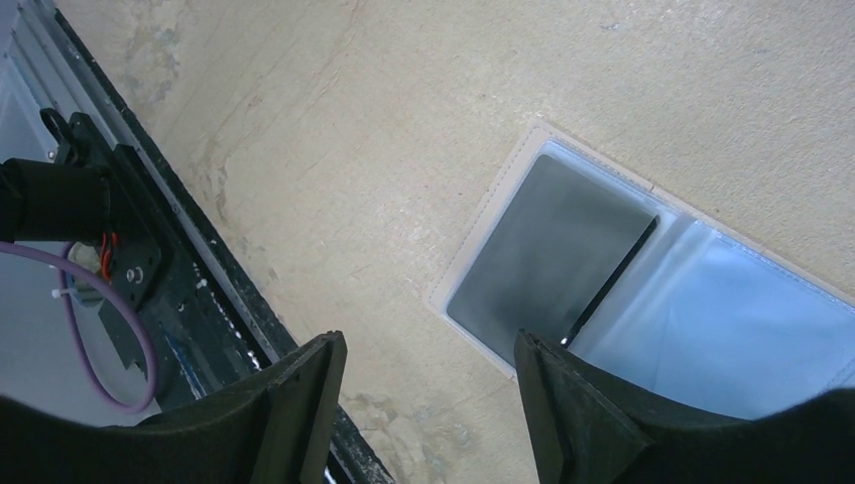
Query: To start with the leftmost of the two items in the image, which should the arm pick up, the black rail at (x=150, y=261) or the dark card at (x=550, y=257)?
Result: the black rail
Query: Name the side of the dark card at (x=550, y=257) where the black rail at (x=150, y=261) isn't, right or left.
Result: right
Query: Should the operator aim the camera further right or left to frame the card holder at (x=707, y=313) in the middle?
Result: right
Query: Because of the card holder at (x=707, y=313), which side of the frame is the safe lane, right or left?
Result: left
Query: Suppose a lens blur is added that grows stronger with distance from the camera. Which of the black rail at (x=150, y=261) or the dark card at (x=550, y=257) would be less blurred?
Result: the dark card
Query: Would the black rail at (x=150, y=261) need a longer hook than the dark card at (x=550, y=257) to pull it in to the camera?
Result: yes
